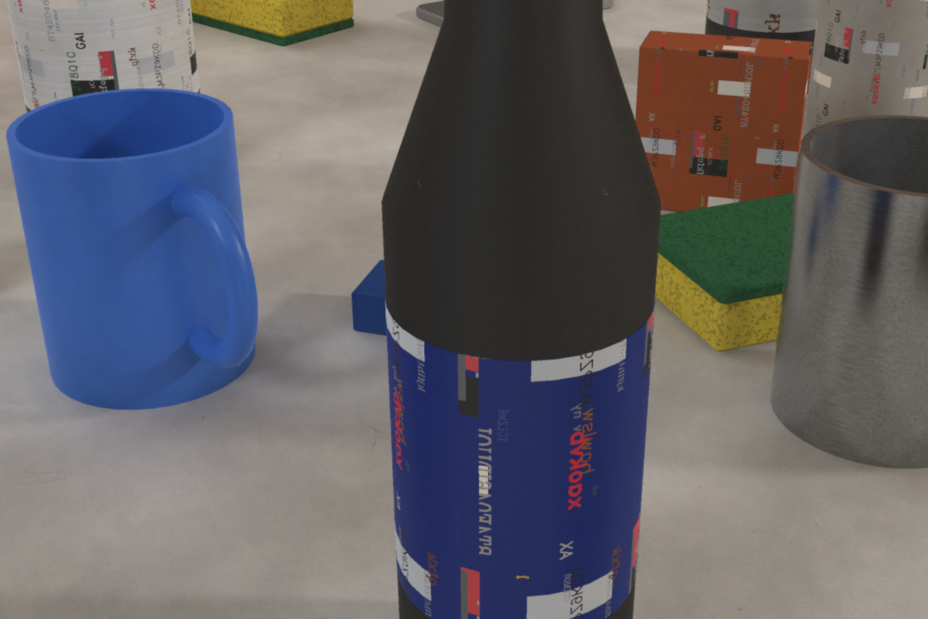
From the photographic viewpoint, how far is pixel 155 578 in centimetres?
37.4

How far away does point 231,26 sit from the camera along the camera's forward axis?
2.958ft

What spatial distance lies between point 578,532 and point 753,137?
0.347 meters

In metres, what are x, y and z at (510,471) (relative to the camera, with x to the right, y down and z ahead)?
(0.010, 0.035, 0.269)

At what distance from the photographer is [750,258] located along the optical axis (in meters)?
0.502

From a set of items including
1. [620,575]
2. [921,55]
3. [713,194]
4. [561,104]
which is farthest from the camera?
[921,55]

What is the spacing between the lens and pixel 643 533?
39.1 centimetres

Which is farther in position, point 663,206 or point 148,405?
point 663,206

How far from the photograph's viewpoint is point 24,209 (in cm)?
43.8

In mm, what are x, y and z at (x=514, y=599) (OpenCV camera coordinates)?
(11, 66, 285)

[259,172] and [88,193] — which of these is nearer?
[88,193]

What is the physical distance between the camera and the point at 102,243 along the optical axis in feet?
1.399

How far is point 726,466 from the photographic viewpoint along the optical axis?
0.422 m

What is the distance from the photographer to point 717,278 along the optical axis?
0.486 meters

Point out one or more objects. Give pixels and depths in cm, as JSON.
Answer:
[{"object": "mug", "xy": [136, 245], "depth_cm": 42.8}]

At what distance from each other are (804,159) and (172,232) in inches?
8.34

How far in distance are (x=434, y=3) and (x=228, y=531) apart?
0.626 metres

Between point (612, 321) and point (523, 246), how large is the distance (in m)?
0.028
